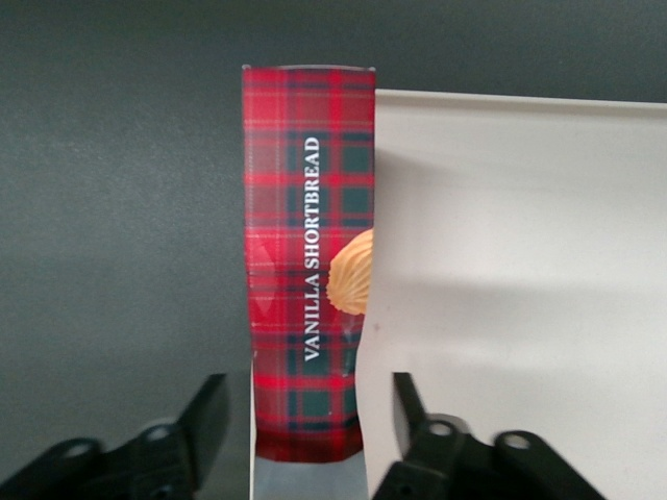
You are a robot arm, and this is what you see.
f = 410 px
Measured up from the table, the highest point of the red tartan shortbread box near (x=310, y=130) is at 4.3 inches.
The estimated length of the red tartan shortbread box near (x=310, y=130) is 4.7 inches.
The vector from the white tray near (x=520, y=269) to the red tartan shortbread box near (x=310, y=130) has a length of 6.7 inches.
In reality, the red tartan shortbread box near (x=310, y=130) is 1.4 inches wide.
